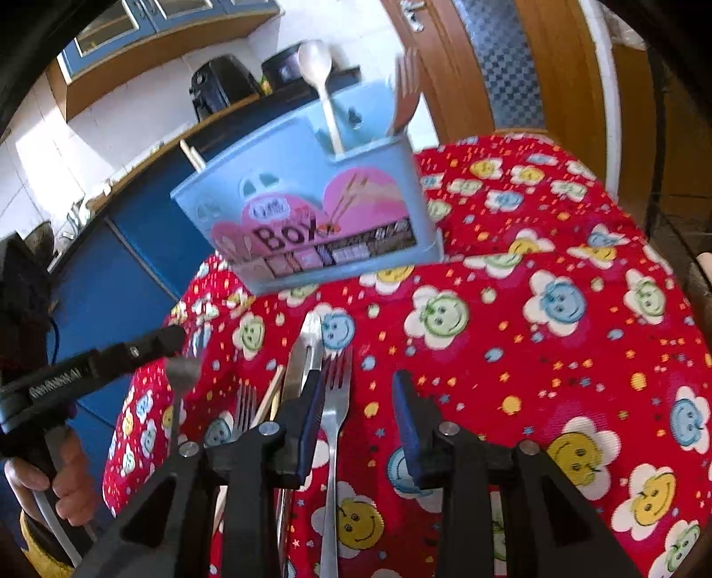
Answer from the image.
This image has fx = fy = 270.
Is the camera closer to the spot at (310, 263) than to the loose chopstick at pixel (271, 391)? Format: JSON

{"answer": false}

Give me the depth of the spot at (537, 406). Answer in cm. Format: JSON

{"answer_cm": 10.2}

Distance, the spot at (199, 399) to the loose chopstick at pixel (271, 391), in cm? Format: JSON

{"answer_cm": 9.5}

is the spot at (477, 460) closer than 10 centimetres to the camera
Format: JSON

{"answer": true}

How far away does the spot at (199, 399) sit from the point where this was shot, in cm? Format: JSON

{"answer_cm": 20.2}

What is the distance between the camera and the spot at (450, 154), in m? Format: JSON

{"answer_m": 0.303}

